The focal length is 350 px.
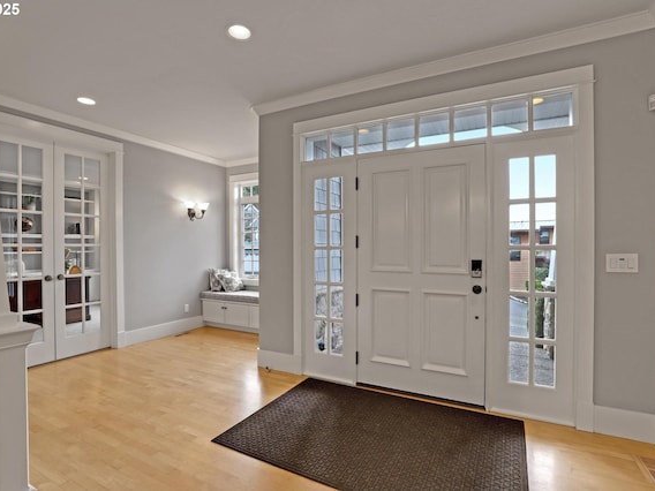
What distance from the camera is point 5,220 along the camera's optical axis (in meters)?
3.61

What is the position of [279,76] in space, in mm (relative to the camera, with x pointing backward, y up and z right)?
(-3050, 1478, -414)

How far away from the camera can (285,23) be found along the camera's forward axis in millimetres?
2335

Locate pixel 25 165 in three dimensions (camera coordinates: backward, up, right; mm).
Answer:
(-3763, 850, -3190)

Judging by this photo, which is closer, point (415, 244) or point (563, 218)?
point (563, 218)

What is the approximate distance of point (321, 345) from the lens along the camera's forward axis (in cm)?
340

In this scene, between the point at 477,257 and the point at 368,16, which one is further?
the point at 477,257

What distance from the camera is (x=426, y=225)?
9.50ft

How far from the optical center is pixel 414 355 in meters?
2.96

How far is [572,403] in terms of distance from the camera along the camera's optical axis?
2.42 meters

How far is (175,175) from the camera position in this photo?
5.20 meters

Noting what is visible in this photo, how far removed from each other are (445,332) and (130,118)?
13.3ft

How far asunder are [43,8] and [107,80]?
0.94 m

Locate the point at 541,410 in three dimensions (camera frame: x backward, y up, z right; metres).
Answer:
(-2.50, -1.21, 1.57)

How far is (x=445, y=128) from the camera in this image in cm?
287

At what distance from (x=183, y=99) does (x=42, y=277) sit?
2469mm

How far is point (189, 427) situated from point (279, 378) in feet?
3.38

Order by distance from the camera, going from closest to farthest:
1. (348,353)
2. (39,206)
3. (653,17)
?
(653,17)
(348,353)
(39,206)

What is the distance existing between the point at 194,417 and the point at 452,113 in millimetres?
3116

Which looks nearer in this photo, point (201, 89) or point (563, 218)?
point (563, 218)

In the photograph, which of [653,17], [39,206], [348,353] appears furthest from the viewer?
[39,206]

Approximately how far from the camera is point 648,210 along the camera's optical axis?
2.21 m

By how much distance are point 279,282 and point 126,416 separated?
5.42 feet
